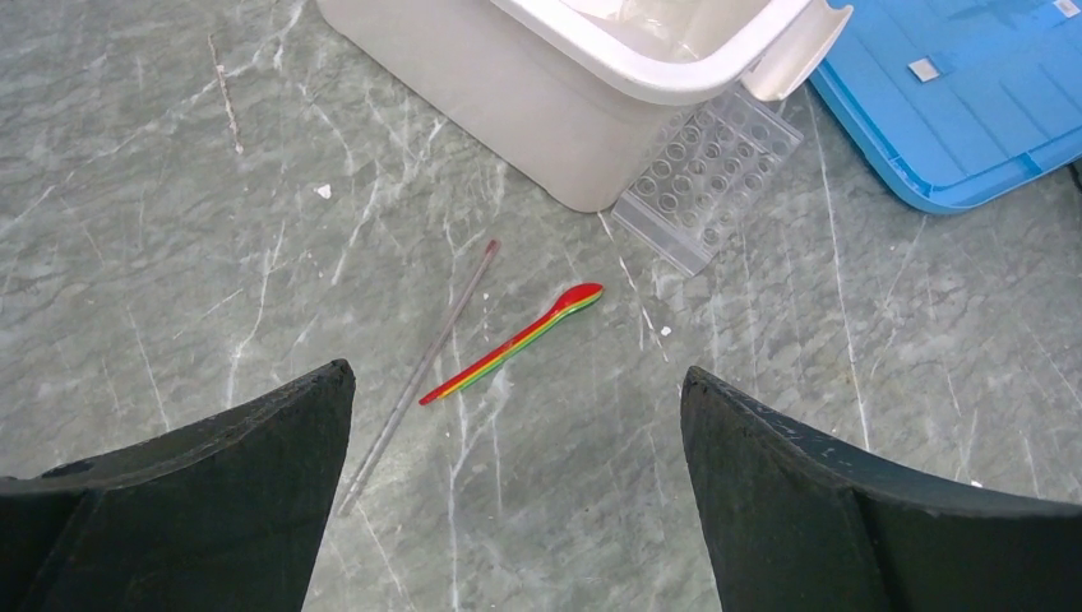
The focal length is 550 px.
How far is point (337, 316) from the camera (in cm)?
36.3
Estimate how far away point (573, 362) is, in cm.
37.4
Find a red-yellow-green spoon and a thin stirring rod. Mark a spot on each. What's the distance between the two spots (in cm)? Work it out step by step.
Red-yellow-green spoon: at (579, 296), depth ≈ 38.0 cm
Thin stirring rod: at (363, 474), depth ≈ 33.8 cm
Difference across the image ≈ 17.6 cm
Depth difference = 38.0 - 33.8 = 4.2 cm
Total distance = √(difference across the image² + depth difference²) = √(17.6² + 4.2²) = 18.1 cm
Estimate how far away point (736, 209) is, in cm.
40.4
